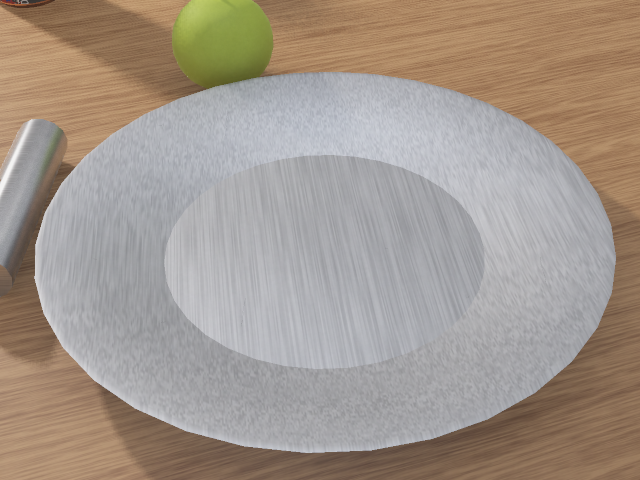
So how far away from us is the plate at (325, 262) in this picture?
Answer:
44.2 centimetres.
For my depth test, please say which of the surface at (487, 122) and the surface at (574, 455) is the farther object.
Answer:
The surface at (487, 122).
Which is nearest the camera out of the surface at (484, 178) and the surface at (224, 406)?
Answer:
The surface at (224, 406).
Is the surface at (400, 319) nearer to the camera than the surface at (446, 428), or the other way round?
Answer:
The surface at (446, 428).
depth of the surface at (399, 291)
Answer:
42.6 centimetres.
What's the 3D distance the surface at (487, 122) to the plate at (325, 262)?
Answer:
13.0 centimetres.
